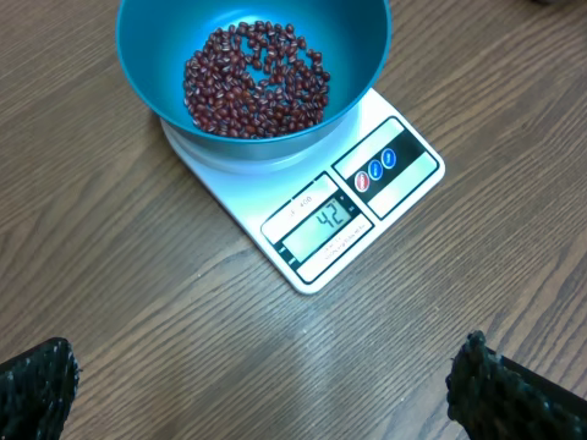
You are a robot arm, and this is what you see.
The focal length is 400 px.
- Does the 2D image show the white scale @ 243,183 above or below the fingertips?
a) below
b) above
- b
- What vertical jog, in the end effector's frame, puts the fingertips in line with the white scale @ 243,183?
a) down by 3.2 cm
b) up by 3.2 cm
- a
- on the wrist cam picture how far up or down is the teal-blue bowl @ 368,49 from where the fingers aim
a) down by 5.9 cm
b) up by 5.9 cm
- b
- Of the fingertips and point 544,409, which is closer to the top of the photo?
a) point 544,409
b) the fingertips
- b
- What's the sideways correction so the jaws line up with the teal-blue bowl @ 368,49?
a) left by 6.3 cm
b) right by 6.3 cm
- b
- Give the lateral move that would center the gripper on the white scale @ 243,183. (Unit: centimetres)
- left by 2.0 cm
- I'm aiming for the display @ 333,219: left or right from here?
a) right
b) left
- a
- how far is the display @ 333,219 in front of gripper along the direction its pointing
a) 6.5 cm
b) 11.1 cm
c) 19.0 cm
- c
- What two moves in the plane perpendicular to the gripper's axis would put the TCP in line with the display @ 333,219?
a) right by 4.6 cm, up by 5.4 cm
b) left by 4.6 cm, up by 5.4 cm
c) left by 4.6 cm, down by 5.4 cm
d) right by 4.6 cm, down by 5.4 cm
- d
